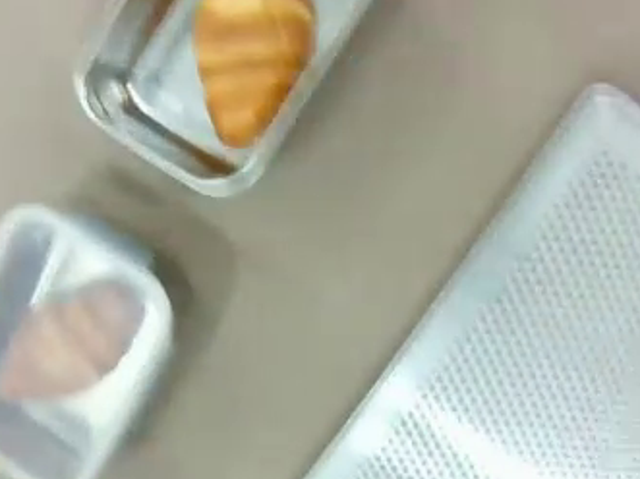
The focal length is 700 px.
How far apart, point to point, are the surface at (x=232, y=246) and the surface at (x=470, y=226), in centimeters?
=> 15.3 cm
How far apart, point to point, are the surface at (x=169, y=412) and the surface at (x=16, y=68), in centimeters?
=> 27.3 cm
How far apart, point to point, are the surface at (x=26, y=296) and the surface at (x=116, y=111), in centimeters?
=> 14.9 cm
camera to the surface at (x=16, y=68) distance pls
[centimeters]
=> 46.6 cm
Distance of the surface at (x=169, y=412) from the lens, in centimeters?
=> 48.4 cm
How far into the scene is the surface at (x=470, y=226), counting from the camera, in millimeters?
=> 429 mm
